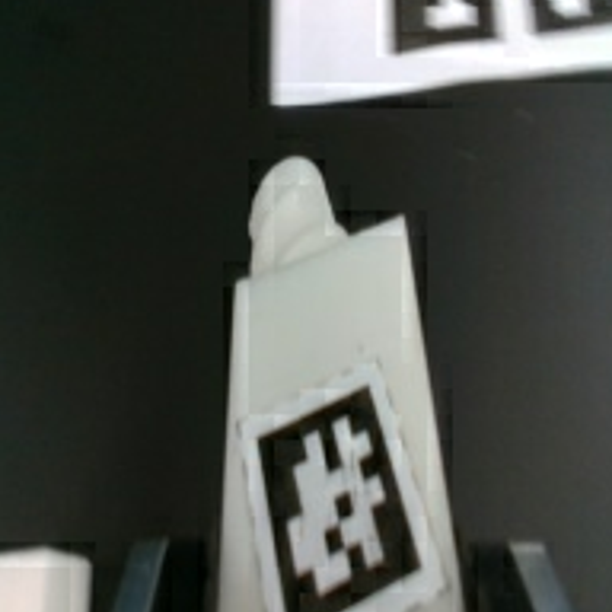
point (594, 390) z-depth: 191 millimeters
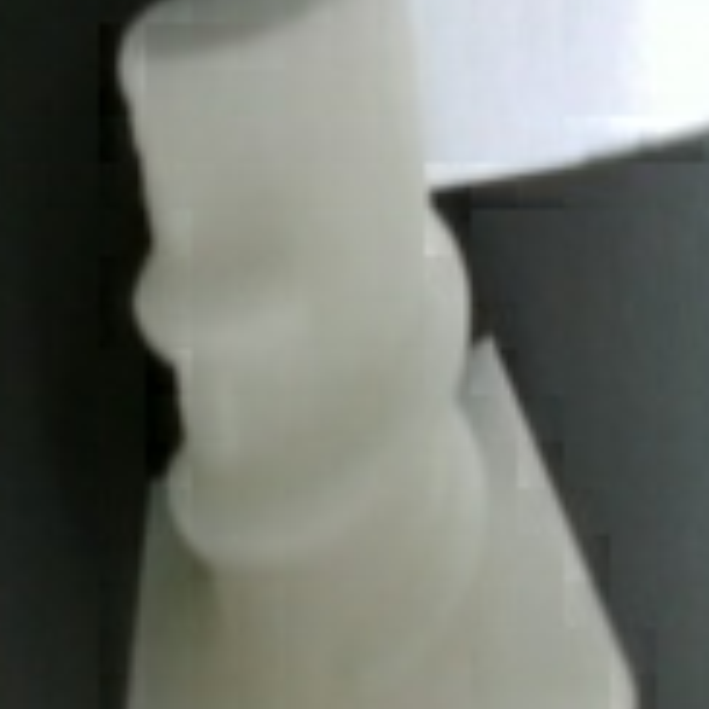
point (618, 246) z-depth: 95 millimeters
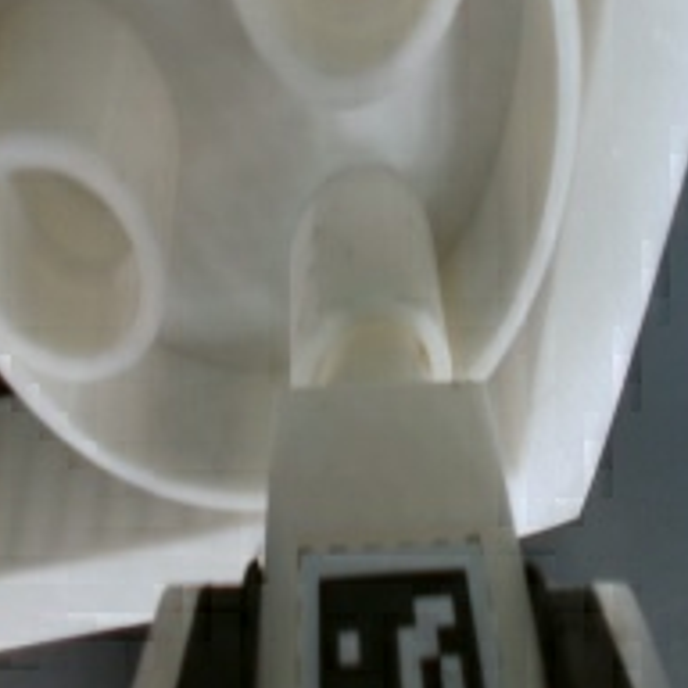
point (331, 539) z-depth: 74 millimeters
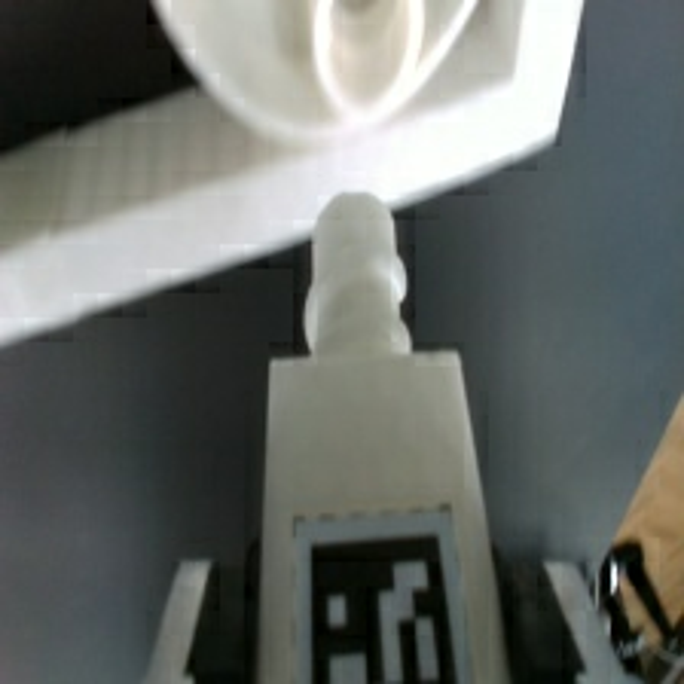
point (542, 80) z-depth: 158 millimeters
